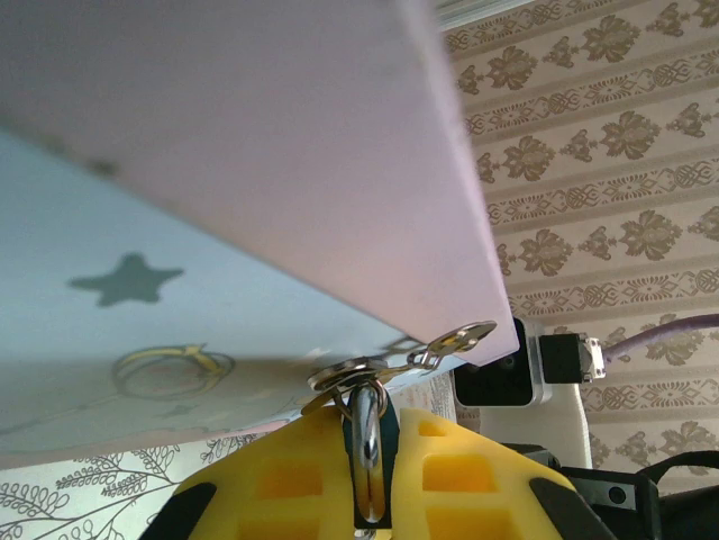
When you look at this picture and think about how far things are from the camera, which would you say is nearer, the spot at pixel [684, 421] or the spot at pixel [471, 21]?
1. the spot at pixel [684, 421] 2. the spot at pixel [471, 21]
1. the spot at pixel [684, 421]
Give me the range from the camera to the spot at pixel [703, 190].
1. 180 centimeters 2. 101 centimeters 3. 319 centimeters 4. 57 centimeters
4. 57 centimeters
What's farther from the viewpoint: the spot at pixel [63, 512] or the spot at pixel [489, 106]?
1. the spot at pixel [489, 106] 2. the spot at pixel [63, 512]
1. the spot at pixel [489, 106]
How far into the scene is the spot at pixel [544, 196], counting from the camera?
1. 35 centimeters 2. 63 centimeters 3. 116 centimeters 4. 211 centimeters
2. 63 centimeters
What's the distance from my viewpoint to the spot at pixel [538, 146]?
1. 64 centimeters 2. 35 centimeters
1. 64 centimeters
